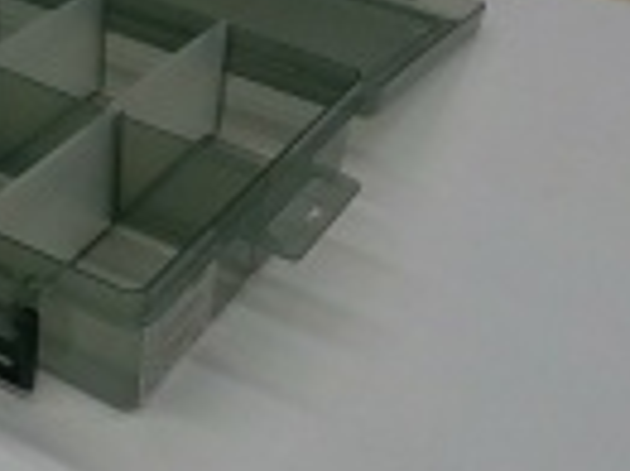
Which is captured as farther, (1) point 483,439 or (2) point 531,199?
(2) point 531,199

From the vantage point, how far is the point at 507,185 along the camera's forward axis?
363mm

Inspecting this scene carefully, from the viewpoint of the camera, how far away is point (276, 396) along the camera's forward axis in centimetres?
26.8

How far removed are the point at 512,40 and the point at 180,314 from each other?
0.807ft

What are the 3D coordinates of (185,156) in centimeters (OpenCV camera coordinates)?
(-3.6, -2.2, 28.6)

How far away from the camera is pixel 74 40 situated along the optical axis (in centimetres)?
34.5

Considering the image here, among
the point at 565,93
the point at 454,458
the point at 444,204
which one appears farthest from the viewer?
the point at 565,93

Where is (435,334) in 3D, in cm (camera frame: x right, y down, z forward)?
(3.3, 2.8, 29.7)

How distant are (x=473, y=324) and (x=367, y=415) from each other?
5.1cm

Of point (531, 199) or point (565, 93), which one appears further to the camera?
point (565, 93)

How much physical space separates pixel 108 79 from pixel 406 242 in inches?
4.94

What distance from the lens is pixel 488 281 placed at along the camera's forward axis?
31.9 cm

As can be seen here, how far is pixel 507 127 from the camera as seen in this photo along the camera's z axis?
0.391 meters

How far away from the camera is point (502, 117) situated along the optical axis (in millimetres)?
397

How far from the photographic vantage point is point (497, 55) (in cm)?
43.5

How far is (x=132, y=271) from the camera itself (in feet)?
0.971

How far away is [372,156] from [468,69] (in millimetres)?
81

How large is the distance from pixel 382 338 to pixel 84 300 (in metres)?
0.092

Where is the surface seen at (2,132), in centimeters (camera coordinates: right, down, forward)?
(-9.6, -3.2, 31.4)

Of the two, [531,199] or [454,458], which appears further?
[531,199]

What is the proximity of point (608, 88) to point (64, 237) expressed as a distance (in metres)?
0.237

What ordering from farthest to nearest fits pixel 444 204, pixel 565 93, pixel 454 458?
pixel 565 93 → pixel 444 204 → pixel 454 458

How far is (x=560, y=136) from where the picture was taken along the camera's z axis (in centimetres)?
39.2
